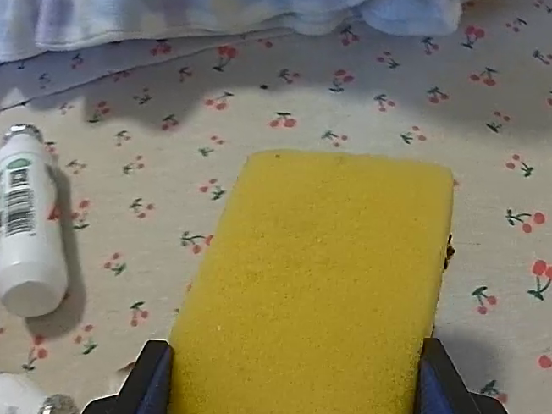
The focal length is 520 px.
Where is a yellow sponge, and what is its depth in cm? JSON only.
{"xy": [317, 318], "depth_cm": 11.6}
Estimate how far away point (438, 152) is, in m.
0.242
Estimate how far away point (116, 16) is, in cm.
24.6
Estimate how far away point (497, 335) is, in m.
0.190
